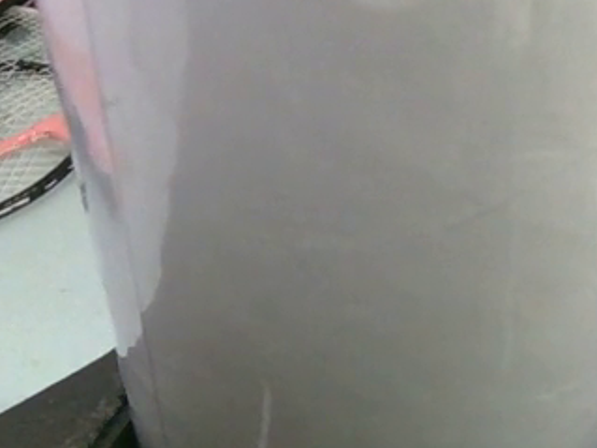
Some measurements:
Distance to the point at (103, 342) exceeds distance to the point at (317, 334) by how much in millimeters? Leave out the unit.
334

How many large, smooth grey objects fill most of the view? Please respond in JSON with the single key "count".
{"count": 1}

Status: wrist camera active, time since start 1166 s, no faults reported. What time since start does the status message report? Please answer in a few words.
1166 s

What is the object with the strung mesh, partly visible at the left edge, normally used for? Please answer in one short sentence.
It is normally used for striking a shuttlecock or ball in a racket sport.

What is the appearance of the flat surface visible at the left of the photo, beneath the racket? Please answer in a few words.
A plain, pale, whitish surface.

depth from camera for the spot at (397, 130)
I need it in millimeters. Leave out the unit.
55

